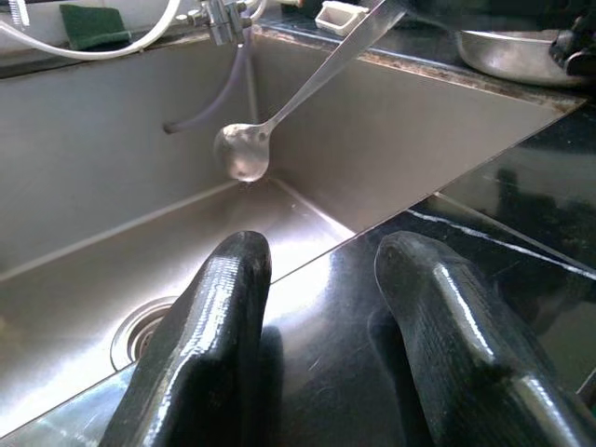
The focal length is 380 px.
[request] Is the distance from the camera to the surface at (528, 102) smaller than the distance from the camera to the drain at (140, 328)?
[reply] yes
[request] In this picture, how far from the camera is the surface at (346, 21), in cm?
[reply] approximately 41 cm
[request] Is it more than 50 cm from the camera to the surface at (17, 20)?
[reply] no
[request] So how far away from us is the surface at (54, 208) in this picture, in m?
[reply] approximately 0.47 m
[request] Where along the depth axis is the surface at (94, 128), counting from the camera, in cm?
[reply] approximately 45 cm
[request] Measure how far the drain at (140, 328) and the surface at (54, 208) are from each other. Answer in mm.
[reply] approximately 200 mm
